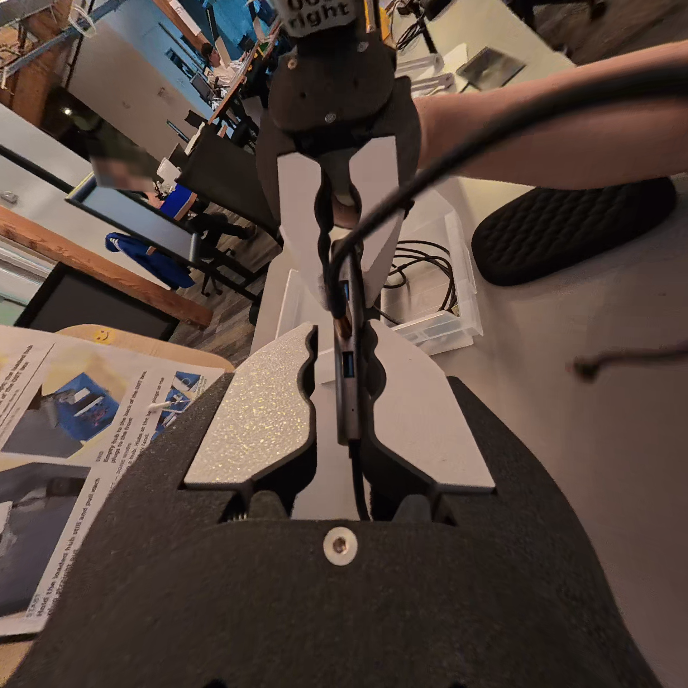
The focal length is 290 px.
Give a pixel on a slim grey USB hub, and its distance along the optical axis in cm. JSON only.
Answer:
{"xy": [347, 401], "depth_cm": 13.6}

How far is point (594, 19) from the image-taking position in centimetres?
134.6

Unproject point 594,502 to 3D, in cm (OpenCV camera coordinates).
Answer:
(20.5, 13.0, 23.6)

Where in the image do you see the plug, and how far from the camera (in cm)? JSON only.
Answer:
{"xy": [342, 328], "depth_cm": 14.2}

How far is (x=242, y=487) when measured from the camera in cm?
6.2

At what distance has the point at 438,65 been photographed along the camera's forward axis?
0.749 m

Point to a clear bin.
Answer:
[439, 328]

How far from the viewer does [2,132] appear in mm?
3767

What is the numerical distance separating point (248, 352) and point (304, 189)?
7.390 ft

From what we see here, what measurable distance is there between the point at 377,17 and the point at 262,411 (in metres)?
0.863

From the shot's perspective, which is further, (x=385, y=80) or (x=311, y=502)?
(x=311, y=502)

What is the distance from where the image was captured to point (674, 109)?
21.1cm

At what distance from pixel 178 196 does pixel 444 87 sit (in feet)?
6.618

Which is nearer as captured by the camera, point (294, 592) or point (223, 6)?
point (294, 592)

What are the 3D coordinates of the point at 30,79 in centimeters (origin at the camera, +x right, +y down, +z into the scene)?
(-497.4, -420.1, 458.2)

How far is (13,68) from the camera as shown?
3813mm

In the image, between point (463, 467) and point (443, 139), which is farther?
point (443, 139)

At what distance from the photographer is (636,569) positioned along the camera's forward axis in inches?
8.20

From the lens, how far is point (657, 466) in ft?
0.731

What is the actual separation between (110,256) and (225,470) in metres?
5.282
